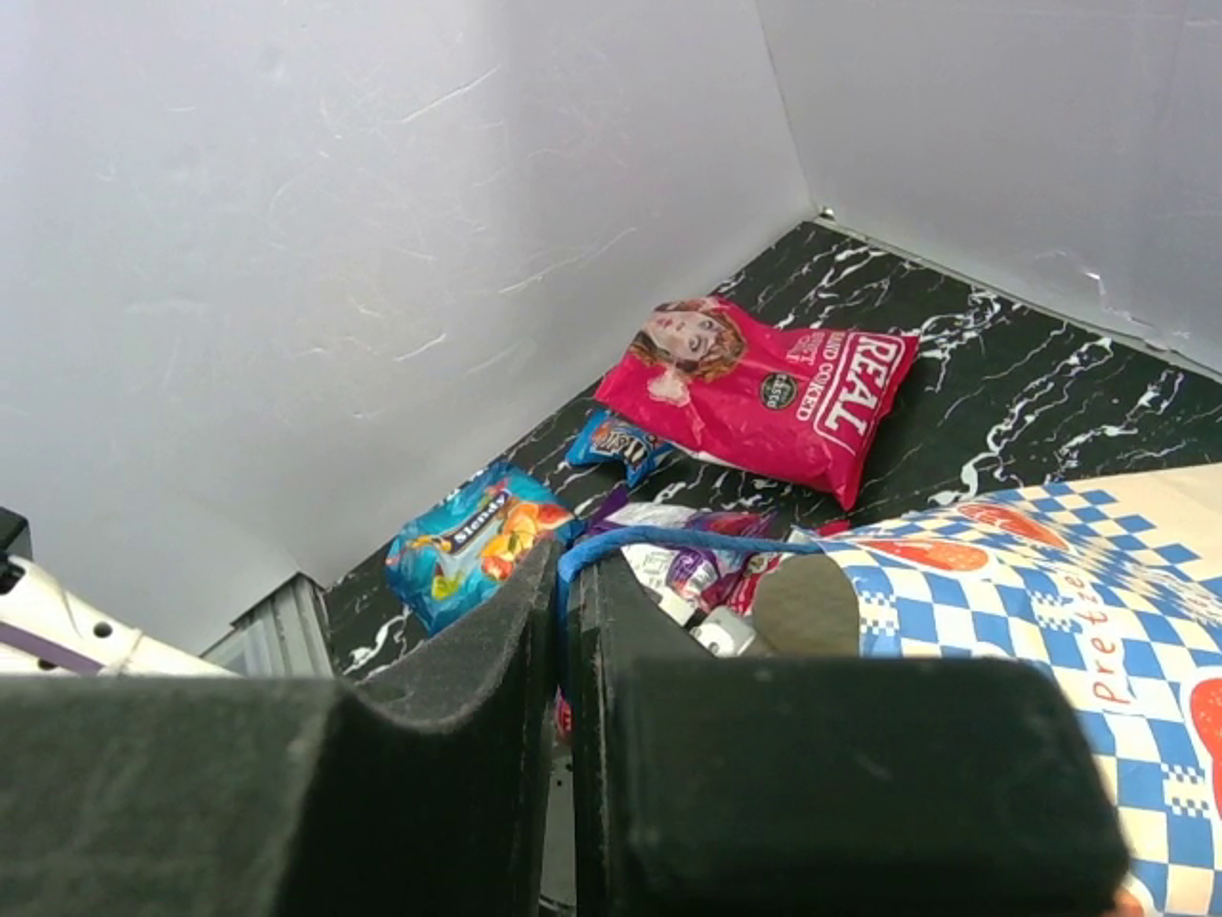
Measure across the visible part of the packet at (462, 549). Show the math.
True span ≈ 16.7 cm
Opposite edges: (399, 595), (548, 489)
Span in pixels = sqrt((548 - 399)^2 + (595 - 489)^2) = 183 px
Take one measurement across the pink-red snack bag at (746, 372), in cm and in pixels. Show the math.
True span ≈ 21.7 cm
Opposite edges: (638, 333), (878, 421)
Span in pixels = sqrt((878 - 638)^2 + (421 - 333)^2) = 256 px
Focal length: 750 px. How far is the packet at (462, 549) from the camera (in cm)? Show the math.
Depth = focal length * true span / span in pixels = 750 * 16.7 / 183 = 68.4 cm
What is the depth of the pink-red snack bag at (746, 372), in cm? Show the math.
Depth = focal length * true span / span in pixels = 750 * 21.7 / 256 = 63.6 cm
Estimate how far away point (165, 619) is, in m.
0.790
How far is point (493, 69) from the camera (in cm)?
66.3
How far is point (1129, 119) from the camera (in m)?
0.510
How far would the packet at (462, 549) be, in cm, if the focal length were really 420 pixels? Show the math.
Depth = focal length * true span / span in pixels = 420 * 16.7 / 183 = 38.3 cm
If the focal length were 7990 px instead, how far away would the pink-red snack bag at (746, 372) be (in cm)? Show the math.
Depth = focal length * true span / span in pixels = 7990 * 21.7 / 256 = 677.3 cm
